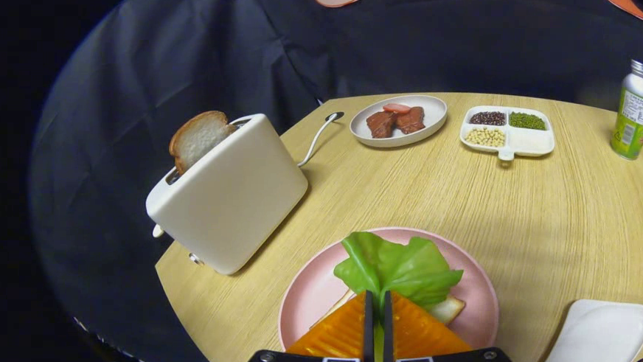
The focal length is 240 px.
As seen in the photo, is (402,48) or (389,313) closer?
(389,313)

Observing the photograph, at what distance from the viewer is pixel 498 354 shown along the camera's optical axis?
44mm

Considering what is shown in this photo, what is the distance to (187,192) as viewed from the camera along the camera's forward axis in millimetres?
255

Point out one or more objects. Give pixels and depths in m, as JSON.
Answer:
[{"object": "crinkled lettuce leaf", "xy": [399, 268], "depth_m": 0.143}, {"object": "round pink plate", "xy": [480, 290], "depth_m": 0.148}]

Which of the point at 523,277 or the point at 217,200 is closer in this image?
the point at 523,277

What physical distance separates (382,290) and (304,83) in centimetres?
109.5

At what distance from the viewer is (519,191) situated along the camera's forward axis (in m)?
0.223

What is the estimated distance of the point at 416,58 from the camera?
618 millimetres

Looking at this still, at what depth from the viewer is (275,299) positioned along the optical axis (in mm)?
269

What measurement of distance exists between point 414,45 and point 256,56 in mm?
676

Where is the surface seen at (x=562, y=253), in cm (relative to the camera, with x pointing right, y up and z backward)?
(23.0, -8.1, -13.6)

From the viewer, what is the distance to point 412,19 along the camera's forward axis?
0.512 meters

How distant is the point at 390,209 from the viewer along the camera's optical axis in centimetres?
30.9

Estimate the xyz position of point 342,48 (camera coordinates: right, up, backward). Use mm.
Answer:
(45, 584, -800)

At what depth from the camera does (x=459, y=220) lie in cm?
24.0

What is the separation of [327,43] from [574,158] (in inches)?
36.66

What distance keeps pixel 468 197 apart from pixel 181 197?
13.69 inches

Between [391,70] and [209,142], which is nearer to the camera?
[209,142]
